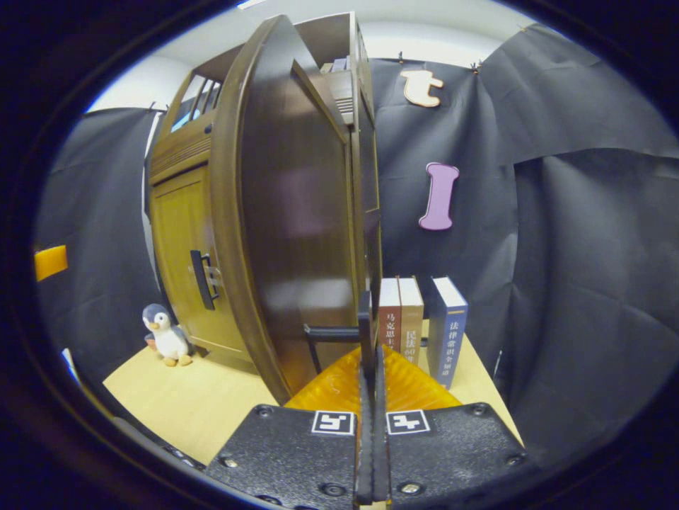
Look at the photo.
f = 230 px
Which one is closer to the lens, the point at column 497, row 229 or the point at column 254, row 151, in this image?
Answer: the point at column 254, row 151
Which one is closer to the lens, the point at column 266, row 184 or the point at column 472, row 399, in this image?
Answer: the point at column 266, row 184
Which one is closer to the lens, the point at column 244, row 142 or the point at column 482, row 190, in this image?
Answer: the point at column 244, row 142
